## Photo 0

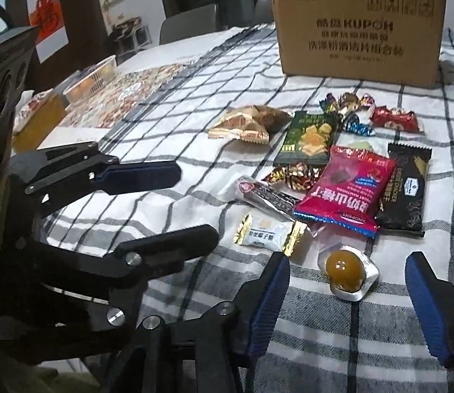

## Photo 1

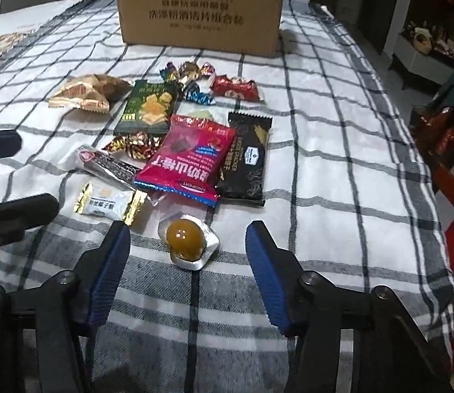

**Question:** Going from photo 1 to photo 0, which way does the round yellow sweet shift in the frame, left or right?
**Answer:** right

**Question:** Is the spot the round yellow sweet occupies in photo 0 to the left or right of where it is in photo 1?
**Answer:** right

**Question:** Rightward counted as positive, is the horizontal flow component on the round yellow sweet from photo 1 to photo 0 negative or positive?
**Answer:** positive

